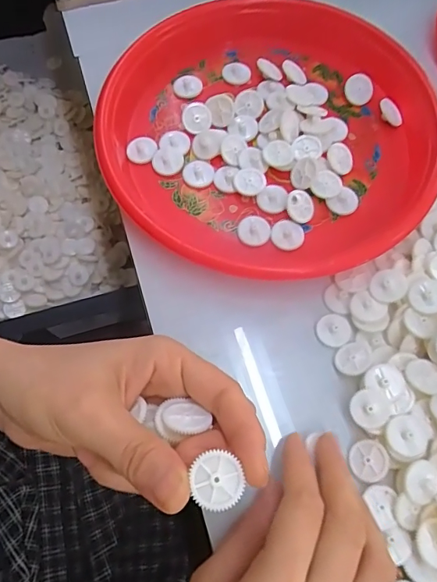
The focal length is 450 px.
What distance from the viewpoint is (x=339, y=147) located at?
321mm

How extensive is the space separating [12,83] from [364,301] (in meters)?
0.579

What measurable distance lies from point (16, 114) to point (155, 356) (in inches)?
20.38

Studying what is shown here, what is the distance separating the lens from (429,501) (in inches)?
9.17

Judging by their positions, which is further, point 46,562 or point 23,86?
point 23,86

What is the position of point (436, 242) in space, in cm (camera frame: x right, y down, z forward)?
(14.4, -3.2, 29.5)

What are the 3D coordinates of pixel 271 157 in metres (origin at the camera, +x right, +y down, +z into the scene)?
(0.037, -0.095, 0.315)

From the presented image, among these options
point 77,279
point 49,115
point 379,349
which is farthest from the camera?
point 49,115

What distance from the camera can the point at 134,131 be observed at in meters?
0.332

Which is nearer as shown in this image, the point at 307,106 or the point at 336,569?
the point at 336,569

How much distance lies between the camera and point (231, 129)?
1.068 feet

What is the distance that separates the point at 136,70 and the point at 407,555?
35.7 centimetres

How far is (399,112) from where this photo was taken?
0.335 metres

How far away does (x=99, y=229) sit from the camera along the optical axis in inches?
19.58

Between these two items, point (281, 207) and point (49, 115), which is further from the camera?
point (49, 115)

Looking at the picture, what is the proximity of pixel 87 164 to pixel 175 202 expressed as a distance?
27.5 cm

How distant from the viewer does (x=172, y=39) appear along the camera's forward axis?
0.344 m

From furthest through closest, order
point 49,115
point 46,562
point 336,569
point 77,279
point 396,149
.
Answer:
point 49,115 → point 77,279 → point 396,149 → point 46,562 → point 336,569

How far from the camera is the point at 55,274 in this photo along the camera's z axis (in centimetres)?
47.8

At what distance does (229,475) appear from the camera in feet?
0.572

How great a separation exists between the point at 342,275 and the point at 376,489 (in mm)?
126

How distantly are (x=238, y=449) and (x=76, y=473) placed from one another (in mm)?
210

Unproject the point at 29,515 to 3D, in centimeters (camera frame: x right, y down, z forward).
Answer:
(-12.0, 14.2, 28.3)
